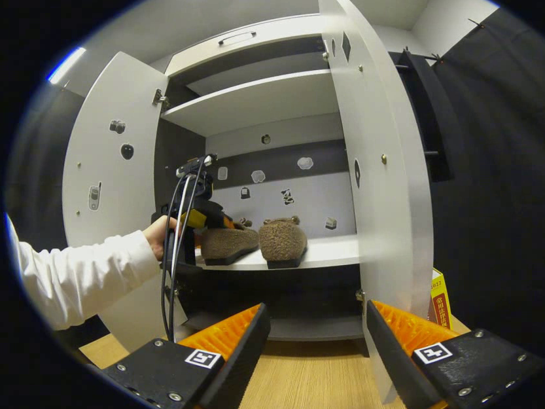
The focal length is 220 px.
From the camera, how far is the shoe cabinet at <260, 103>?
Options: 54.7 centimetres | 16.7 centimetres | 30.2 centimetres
54.7 centimetres
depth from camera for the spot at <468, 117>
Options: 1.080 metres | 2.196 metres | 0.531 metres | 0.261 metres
0.531 metres
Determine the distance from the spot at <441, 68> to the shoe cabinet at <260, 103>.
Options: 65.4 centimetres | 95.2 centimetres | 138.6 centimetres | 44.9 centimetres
95.2 centimetres
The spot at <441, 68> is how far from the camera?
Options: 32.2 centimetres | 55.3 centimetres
55.3 centimetres
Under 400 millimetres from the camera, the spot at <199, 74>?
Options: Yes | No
No
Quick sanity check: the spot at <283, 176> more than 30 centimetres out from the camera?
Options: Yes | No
Yes
